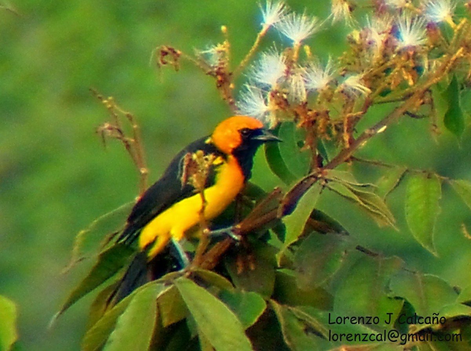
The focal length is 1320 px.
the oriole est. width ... 55 millimeters.
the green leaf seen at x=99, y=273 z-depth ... 886 millimeters.
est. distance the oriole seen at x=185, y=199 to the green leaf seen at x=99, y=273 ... 241 millimeters.
